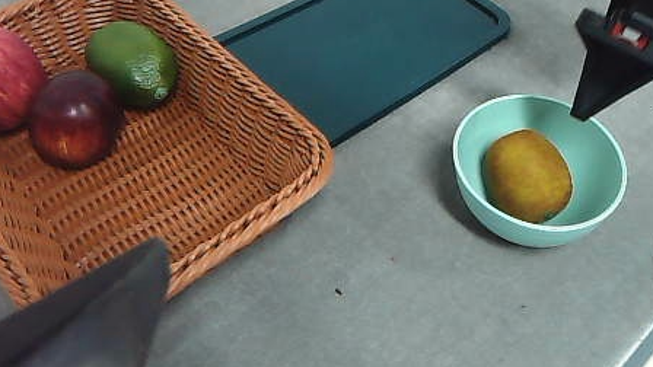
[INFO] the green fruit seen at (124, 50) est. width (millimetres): 50
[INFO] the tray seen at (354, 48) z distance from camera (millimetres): 600
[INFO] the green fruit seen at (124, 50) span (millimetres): 73
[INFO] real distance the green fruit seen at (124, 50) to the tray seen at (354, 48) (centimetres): 19.4
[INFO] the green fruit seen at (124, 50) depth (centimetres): 49.0
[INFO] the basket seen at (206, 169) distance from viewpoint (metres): 0.488
